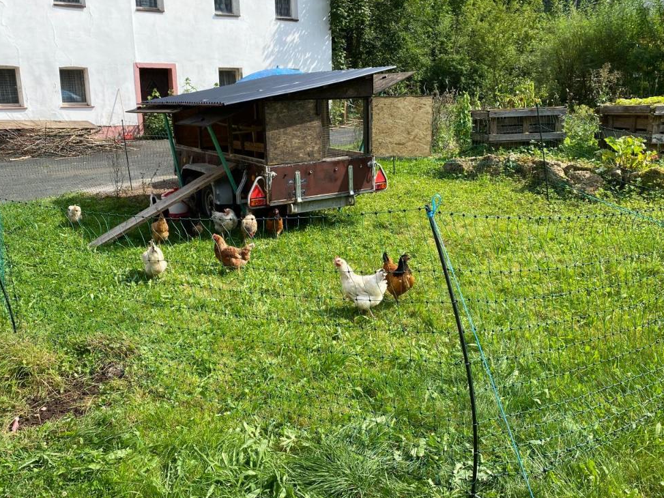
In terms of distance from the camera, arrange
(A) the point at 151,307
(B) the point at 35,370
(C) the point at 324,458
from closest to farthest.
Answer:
(C) the point at 324,458 → (B) the point at 35,370 → (A) the point at 151,307

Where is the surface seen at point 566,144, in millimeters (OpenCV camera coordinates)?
(4861, -2175, 12337)

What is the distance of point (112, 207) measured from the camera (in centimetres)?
987

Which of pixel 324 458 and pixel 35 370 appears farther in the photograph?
pixel 35 370

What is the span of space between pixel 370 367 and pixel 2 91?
16.8 m

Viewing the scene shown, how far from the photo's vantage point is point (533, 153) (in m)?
11.4

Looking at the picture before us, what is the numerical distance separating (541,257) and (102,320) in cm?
444

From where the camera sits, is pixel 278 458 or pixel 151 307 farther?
pixel 151 307

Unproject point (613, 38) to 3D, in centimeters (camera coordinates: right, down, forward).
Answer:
(778, -582, 1641)

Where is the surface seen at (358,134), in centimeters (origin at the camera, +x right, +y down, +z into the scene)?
(56, -244, 1254)

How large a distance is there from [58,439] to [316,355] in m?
1.86

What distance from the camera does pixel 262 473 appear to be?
317 cm

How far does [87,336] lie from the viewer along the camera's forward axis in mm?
4764

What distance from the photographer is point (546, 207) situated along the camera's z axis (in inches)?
345

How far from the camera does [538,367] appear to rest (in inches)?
166

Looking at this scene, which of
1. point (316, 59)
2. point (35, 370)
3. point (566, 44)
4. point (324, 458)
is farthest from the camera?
point (316, 59)

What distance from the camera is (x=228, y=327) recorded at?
5.03 m

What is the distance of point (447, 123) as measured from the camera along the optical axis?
49.3 feet

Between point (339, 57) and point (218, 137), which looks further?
point (339, 57)

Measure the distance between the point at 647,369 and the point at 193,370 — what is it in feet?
10.4

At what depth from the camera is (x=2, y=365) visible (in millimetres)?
4252

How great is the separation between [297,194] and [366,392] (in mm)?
4296

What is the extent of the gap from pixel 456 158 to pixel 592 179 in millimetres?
3322
